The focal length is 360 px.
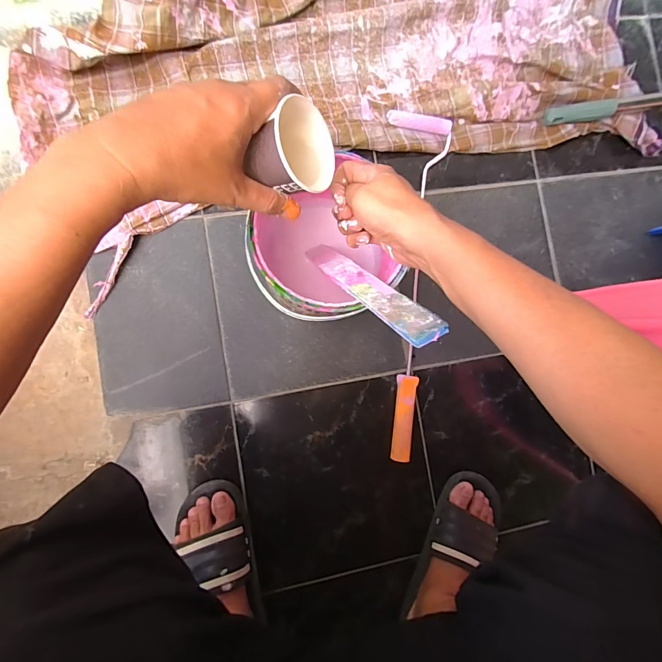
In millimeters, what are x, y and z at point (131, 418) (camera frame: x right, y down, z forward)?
(-303, 133, 536)

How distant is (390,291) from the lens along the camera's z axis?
37.0 cm

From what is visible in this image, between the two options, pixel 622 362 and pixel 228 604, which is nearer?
pixel 622 362

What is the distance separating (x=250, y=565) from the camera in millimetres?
531

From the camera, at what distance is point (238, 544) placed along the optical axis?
51.1cm

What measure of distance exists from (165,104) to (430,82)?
0.546 metres

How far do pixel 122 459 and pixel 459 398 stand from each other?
0.543 m

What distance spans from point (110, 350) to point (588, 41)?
100.6cm

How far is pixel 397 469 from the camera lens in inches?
22.85

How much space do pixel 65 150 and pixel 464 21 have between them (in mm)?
720

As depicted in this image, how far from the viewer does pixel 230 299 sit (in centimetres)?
56.6

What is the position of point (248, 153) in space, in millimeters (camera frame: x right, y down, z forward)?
(-63, -135, 269)

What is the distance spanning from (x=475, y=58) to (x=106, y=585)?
0.857 meters

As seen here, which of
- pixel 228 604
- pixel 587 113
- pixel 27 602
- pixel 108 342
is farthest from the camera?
pixel 587 113

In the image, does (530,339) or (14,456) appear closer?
(530,339)

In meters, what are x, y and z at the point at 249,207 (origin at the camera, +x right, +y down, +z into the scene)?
(-0.064, -0.096, 0.274)

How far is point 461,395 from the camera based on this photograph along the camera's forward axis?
0.615 m

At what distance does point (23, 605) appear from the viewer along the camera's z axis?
0.184 m

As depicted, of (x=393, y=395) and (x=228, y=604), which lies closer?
(x=228, y=604)

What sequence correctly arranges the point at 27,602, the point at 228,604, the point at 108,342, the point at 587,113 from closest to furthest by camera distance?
the point at 27,602, the point at 228,604, the point at 108,342, the point at 587,113

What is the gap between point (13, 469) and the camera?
0.554m

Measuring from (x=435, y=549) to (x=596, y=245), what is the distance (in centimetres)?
60.0

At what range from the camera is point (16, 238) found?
0.187 m
